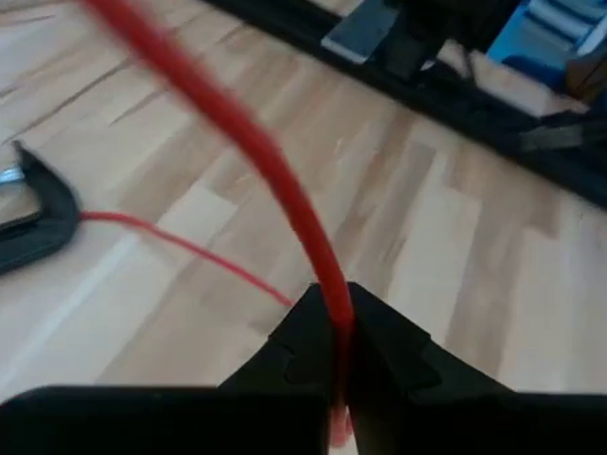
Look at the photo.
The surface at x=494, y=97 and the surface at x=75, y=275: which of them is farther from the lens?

surface at x=494, y=97

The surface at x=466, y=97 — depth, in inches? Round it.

18

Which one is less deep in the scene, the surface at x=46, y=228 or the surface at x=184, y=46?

surface at x=46, y=228

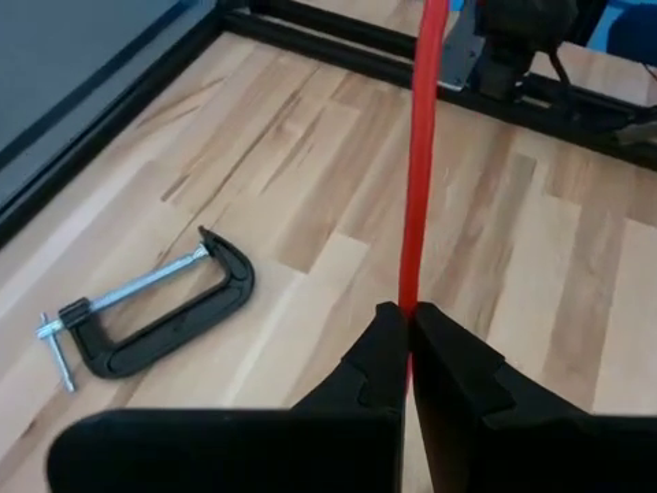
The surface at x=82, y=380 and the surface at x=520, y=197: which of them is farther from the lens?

surface at x=520, y=197

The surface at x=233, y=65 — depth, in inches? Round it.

22

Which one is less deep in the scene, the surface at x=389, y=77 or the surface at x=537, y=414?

surface at x=537, y=414

